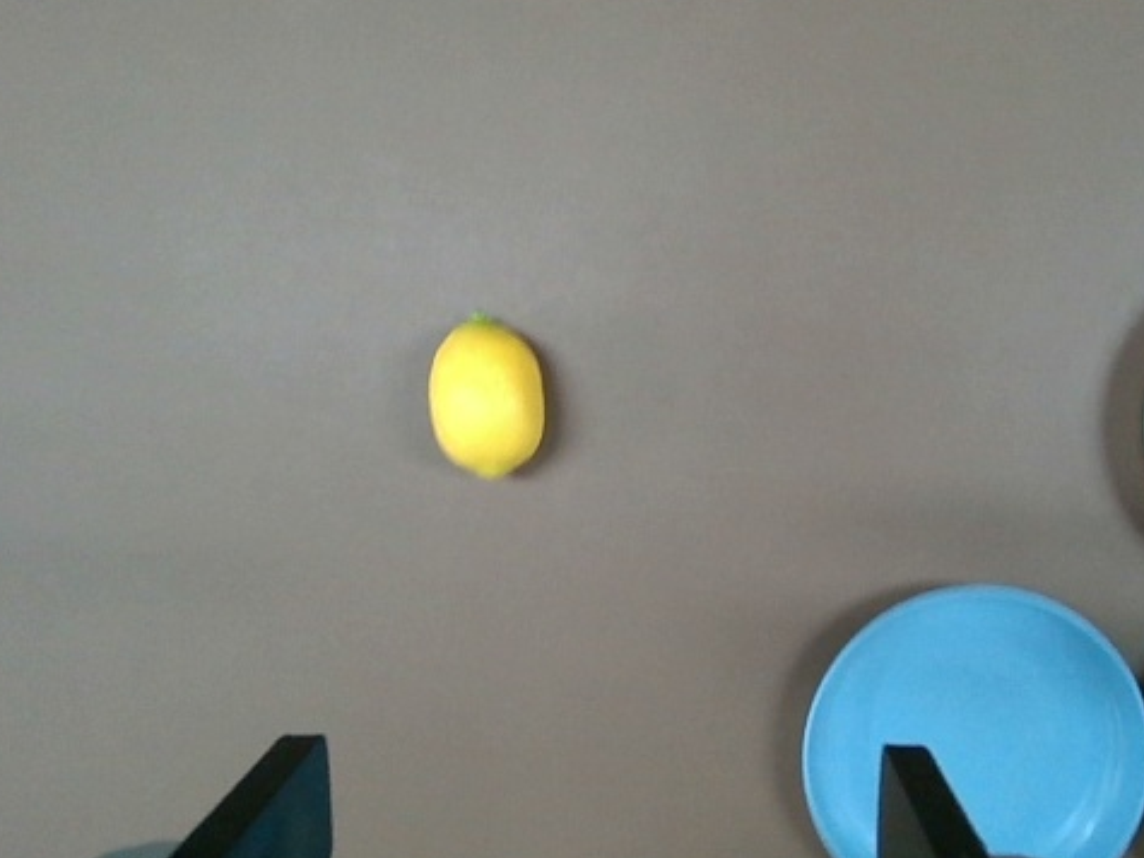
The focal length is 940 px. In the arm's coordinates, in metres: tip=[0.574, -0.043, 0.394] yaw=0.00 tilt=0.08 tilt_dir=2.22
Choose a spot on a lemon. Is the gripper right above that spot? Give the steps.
Lemon: at (482, 384)
Where the gripper would land: (681, 524)
Error right in the image ~ -0.104 m
Error up in the image ~ 0.084 m
Image right, in the arm's axes = (cos(yaw), sin(yaw)) = (cos(0.00), sin(0.00)) = (1.000, 0.000)
Image up, in the arm's axes = (-sin(yaw), cos(yaw)) = (0.000, 1.000)
Move = error right * image right + error up * image up = -0.104 * (1.000, 0.000) + 0.084 * (0.000, 1.000) = (-0.104, 0.084) m
New position = tip + move = (0.574, -0.043) + (-0.104, 0.084) = (0.470, 0.041) m
Distance to move = sqrt((-0.104)**2 + 0.084**2) = 0.134 m
Lined up (within 0.02 m)? 0.134 >= 0.02, so no
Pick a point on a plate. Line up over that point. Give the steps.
Plate: at (986, 673)
Where the gripper would land: (681, 524)
Error right in the image ~ 0.178 m
Error up in the image ~ -0.090 m
Image right, in the arm's axes = (cos(yaw), sin(yaw)) = (cos(0.00), sin(0.00)) = (1.000, 0.000)
Image up, in the arm's axes = (-sin(yaw), cos(yaw)) = (0.000, 1.000)
Move = error right * image right + error up * image up = 0.178 * (1.000, 0.000) + (-0.090) * (0.000, 1.000) = (0.178, -0.090) m
New position = tip + move = (0.574, -0.043) + (0.178, -0.090) = (0.752, -0.133) m
Distance to move = sqrt(0.178**2 + (-0.090)**2) = 0.199 m
Lined up before the move (within 0.02 m)? 0.199 >= 0.02, so no
